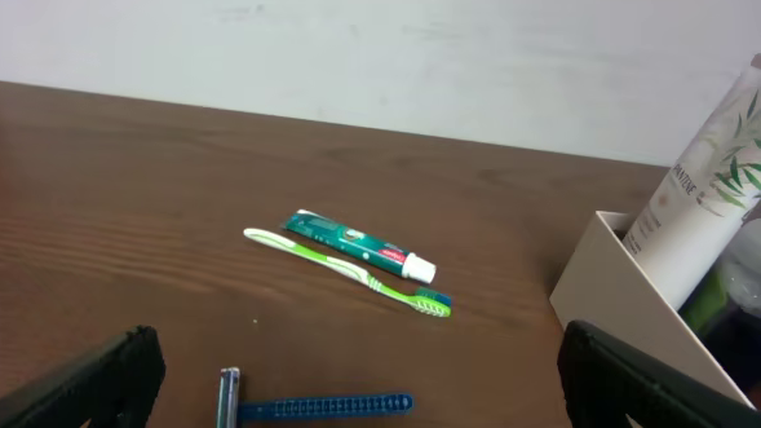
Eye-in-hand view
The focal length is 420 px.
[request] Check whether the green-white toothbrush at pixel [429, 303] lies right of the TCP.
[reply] Yes.
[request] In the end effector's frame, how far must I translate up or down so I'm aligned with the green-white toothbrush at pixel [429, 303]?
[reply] Down: 144 mm.
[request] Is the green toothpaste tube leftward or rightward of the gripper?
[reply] Right.
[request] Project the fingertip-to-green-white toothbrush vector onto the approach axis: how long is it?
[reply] 183 mm.
